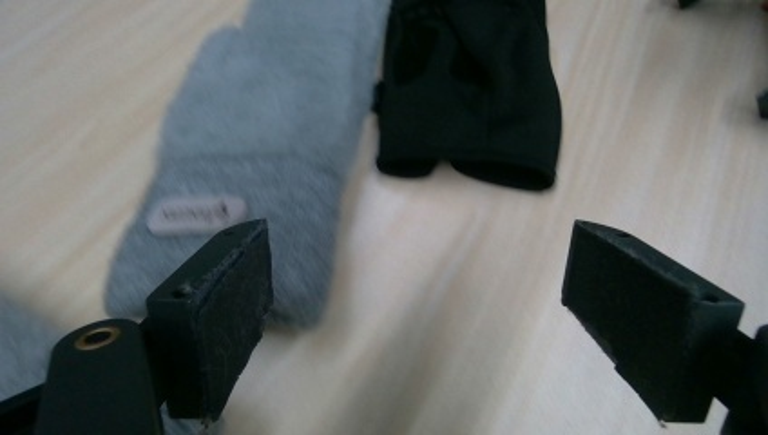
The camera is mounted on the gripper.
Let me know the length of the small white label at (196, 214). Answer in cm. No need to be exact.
5 cm
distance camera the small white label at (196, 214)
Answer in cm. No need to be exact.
18 cm
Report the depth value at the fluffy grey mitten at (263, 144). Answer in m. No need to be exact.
0.20 m
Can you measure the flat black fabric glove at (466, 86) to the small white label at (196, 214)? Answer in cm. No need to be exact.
14 cm
